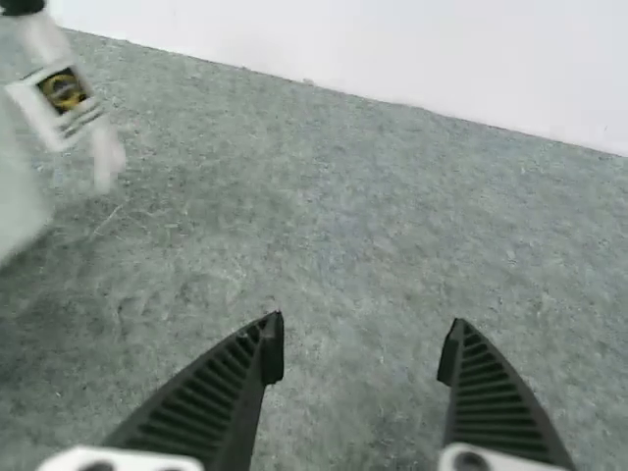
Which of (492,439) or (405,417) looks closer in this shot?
(492,439)

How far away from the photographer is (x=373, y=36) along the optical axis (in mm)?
490

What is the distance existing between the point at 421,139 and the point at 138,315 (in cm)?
35.1

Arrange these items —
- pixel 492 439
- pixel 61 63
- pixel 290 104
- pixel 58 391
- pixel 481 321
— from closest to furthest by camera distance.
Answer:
1. pixel 492 439
2. pixel 61 63
3. pixel 58 391
4. pixel 481 321
5. pixel 290 104

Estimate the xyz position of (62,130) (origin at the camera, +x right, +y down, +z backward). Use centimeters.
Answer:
(-11.2, -4.5, -19.1)

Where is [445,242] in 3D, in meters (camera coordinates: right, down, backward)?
(0.112, 0.006, -0.403)

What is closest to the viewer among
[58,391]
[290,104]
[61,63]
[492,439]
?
[492,439]

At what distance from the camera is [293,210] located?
1.277ft

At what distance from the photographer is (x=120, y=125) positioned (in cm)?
41.4

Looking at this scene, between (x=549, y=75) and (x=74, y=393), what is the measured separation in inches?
21.61

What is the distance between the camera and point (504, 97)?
532 millimetres

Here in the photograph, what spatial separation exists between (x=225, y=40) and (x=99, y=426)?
1.368ft

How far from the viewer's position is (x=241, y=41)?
0.506 metres

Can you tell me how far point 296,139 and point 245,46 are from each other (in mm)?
144

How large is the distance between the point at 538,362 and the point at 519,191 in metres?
0.203

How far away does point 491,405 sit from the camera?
87mm

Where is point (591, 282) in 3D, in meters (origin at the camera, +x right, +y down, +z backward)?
(0.247, 0.042, -0.410)

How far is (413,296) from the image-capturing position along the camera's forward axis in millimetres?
355

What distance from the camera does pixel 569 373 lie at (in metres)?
0.340

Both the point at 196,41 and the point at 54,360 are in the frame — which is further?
the point at 196,41

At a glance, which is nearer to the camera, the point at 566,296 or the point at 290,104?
the point at 566,296

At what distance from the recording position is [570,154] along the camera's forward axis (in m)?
0.546

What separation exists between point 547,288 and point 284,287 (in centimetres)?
23.5
